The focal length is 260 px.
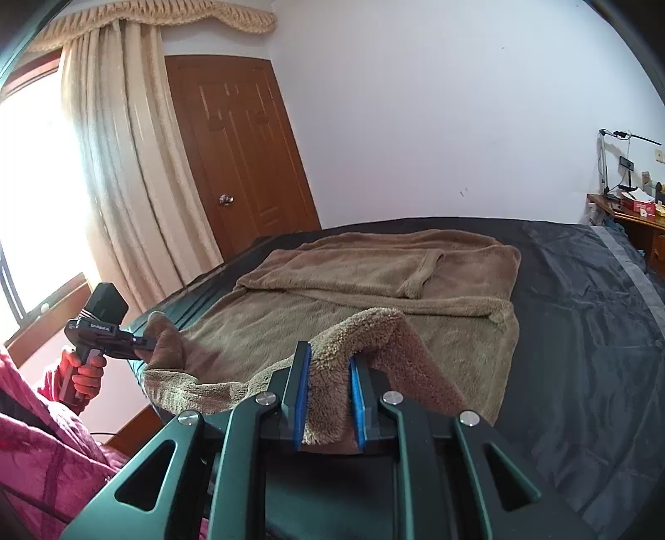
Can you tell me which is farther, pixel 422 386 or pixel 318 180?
pixel 318 180

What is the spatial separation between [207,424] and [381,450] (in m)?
0.056

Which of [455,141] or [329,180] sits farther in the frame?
[329,180]

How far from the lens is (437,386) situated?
0.122 m

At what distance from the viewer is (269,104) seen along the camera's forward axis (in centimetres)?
161.5

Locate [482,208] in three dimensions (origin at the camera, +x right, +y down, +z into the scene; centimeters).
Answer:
(101.7, -48.8, 139.9)

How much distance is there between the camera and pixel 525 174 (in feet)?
3.657

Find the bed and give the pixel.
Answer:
[582,332]

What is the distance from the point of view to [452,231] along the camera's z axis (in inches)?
17.61

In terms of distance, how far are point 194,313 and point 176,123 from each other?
1185mm

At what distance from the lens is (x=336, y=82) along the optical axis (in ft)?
4.718

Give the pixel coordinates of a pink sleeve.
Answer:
(50, 449)

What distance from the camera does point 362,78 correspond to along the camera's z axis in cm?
133.7

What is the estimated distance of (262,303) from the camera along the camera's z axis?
436 millimetres

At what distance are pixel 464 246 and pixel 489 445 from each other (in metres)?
0.426

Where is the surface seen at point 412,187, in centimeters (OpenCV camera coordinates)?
(58.6, -65.8, 161.6)

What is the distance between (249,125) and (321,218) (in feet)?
3.364

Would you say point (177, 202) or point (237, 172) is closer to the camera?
point (177, 202)

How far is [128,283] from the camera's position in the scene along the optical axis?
0.890 metres
